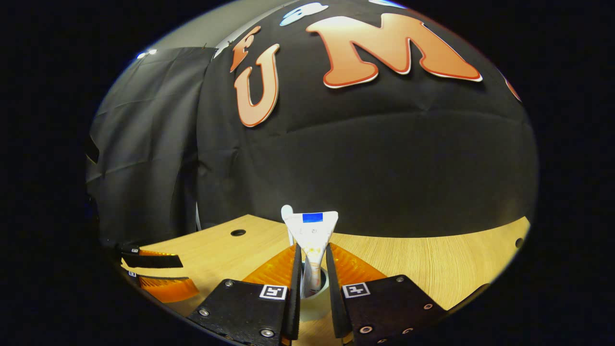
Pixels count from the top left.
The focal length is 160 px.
- As seen in the photo, which lies farther from the camera: the surface at 347,130 or the surface at 202,118?
- the surface at 202,118
- What distance is there between the surface at 284,115 and the surface at 202,118?
- about 56.8 cm
- How much distance separates the camera from the surface at 335,152?
- about 31.3 cm
- Estimate depth: the surface at 322,76.
- about 27.0 cm
- Camera-to-surface at 284,115 range?
- about 37.0 cm
